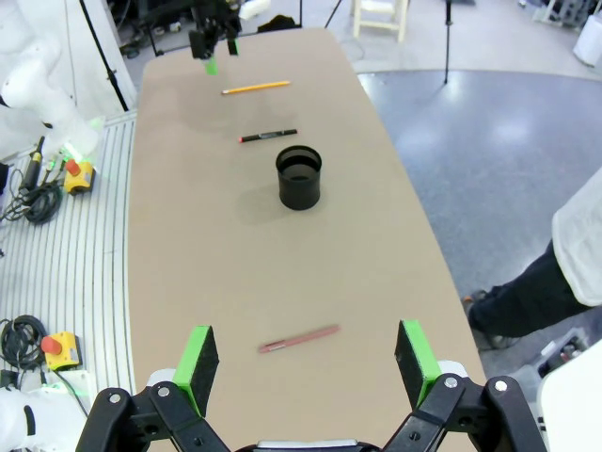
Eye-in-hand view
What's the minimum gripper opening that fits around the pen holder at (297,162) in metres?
0.071 metres

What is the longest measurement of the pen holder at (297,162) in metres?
0.122 metres

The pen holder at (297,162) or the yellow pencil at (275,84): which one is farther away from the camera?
the yellow pencil

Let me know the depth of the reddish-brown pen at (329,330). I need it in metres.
0.557 metres

